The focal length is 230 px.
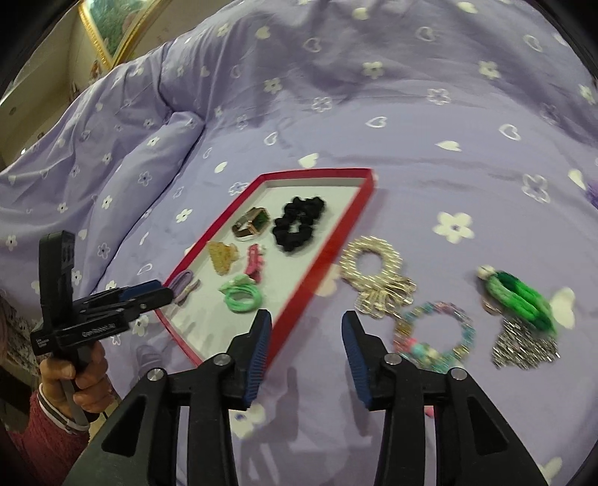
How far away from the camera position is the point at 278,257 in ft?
0.870

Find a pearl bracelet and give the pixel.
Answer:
[373, 265]

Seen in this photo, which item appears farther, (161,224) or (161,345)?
(161,224)

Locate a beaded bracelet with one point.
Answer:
(435, 336)

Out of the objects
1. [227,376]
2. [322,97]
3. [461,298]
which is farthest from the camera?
[322,97]

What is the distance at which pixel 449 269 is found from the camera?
17.3cm

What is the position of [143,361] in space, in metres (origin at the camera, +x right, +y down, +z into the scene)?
(-0.201, 0.131, 0.214)

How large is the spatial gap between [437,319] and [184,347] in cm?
23.5

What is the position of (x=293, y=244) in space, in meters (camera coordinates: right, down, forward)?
(-0.011, -0.013, 0.254)

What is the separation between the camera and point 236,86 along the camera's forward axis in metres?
0.472

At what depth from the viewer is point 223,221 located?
1.141 feet

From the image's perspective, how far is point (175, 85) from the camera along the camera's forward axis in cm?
54.5

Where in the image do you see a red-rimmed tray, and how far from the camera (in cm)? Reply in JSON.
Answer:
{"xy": [329, 246], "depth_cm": 21.5}

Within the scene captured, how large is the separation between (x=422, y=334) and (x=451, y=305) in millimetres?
35

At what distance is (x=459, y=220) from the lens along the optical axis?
195 millimetres

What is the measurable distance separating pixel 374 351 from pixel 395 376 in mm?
16

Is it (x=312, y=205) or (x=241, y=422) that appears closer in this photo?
(x=241, y=422)

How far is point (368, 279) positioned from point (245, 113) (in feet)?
1.792

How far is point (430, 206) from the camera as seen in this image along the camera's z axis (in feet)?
0.726

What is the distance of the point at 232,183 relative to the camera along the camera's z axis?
433mm
